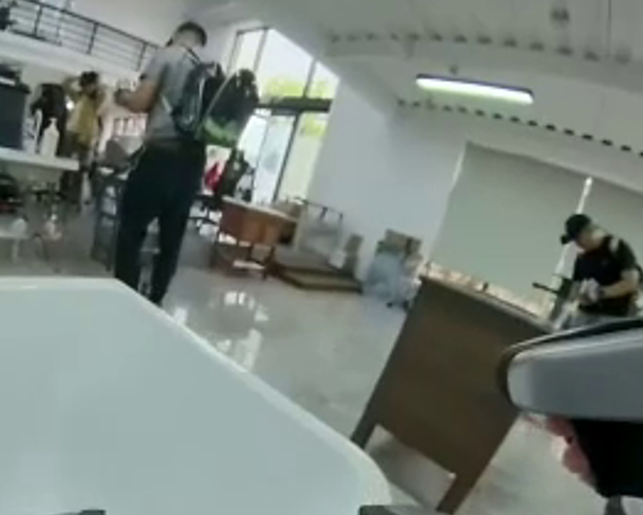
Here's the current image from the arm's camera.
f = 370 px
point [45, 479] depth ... 52.8 cm
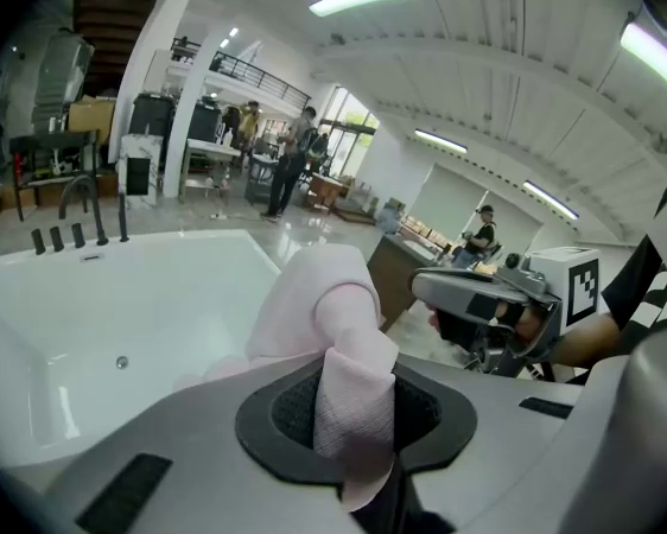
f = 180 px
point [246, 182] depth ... 307.6 cm
